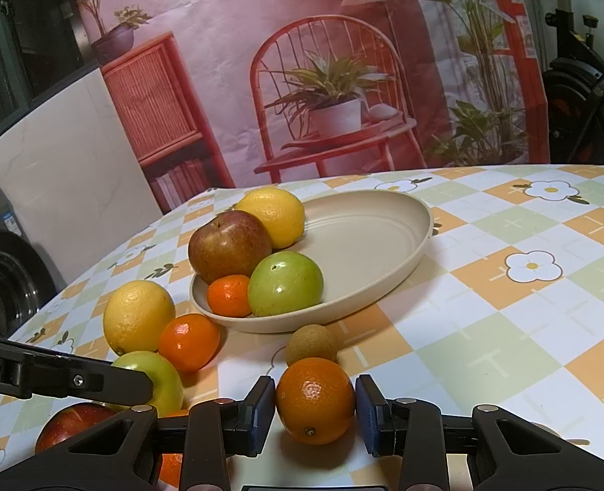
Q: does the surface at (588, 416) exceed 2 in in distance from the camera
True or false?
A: True
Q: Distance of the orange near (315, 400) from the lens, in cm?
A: Roughly 12.5 cm
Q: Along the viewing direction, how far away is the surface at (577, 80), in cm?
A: Roughly 87.3 cm
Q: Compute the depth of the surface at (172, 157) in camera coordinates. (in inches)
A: Roughly 36.1 in
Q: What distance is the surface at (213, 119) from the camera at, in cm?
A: Roughly 90.3 cm
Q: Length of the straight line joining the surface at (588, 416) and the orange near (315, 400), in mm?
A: Roughly 117 mm
